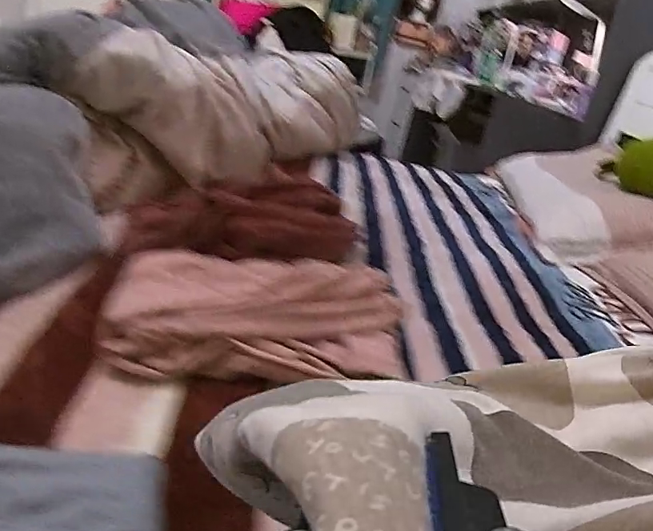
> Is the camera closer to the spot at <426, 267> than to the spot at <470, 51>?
Yes.
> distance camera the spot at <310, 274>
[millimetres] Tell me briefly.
Close to 450 millimeters.
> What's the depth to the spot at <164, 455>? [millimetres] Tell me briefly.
The depth is 310 millimeters.
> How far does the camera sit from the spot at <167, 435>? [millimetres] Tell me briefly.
Around 327 millimeters.
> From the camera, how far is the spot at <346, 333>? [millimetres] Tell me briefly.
Depth: 437 millimeters.
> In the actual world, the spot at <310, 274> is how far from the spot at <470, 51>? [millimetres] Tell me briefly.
~2629 millimeters
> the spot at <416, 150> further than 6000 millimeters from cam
No.
